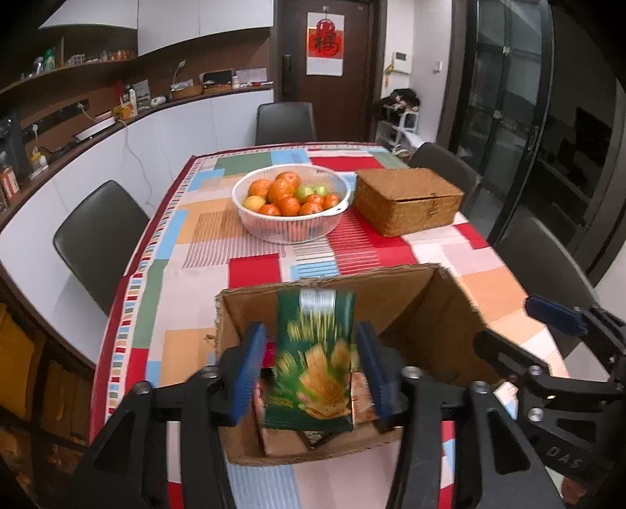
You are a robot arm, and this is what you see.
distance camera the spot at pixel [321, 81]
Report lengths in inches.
67
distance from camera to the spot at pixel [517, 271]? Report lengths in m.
0.47
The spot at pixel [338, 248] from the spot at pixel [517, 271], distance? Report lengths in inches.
20
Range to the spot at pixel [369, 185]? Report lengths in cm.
48
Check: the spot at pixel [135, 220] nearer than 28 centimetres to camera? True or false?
False.
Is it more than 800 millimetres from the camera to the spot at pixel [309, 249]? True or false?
False.
